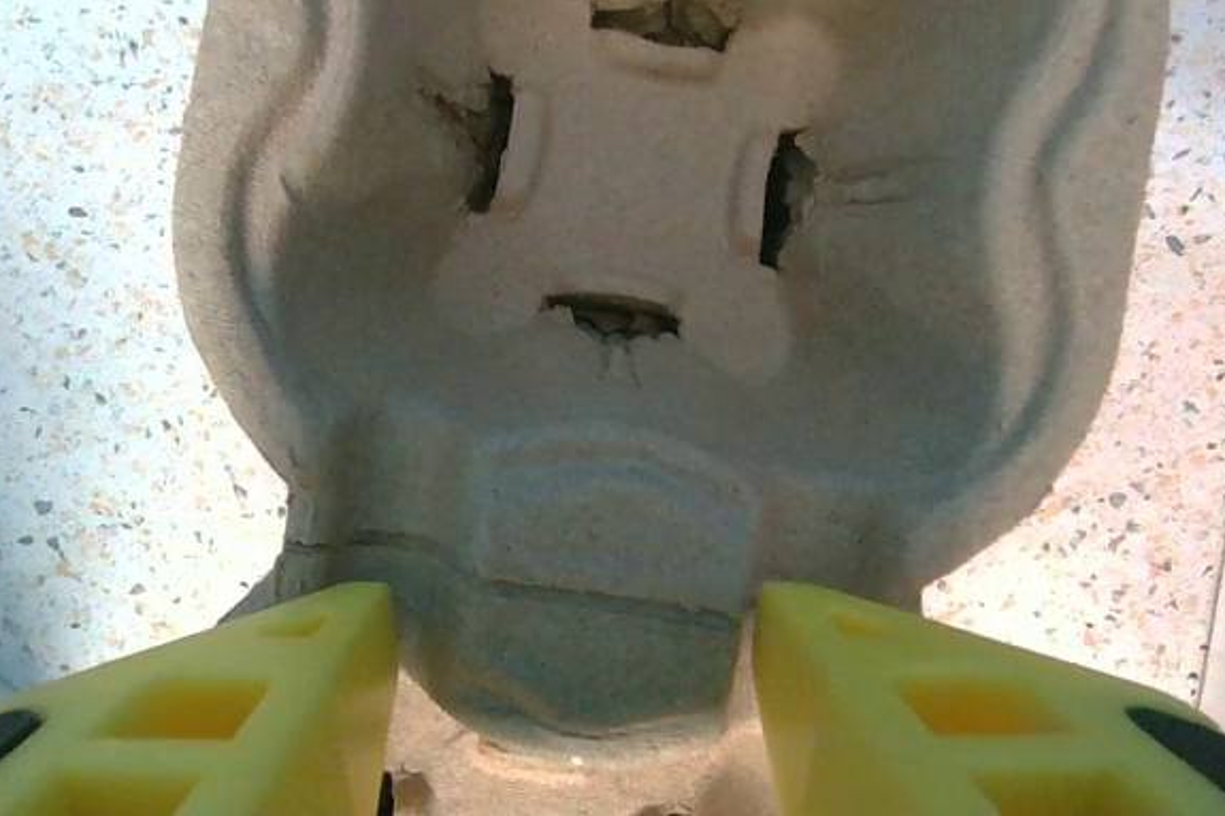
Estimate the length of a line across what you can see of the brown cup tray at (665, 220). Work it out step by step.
Physical span: about 10.3 cm
Edge pixels: (177, 276), (1128, 276)
Span in pixels = 1128 - 177 = 951 px
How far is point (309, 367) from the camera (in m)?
0.094
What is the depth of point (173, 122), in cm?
19.2
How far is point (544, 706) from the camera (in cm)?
8.8
